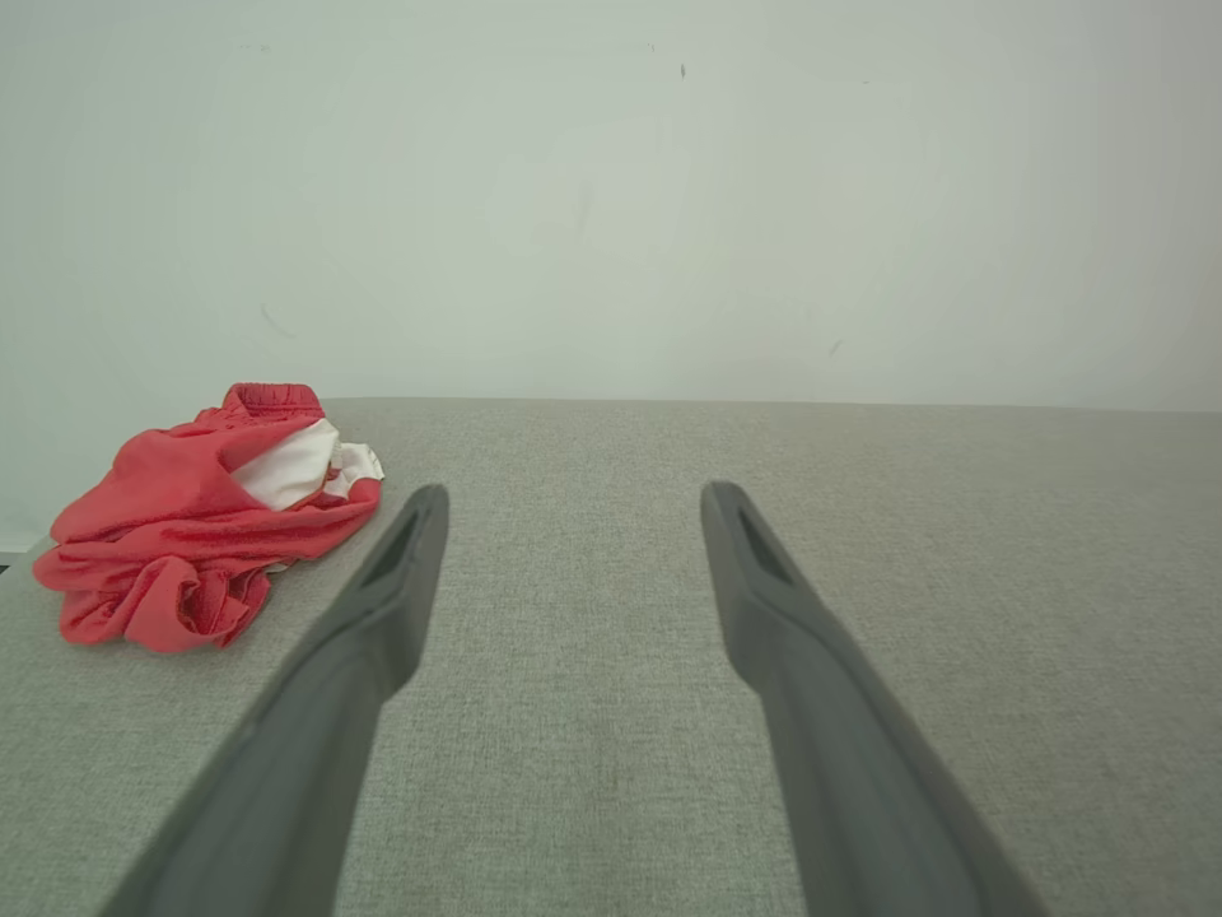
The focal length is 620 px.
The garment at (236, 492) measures 0.148 m across.
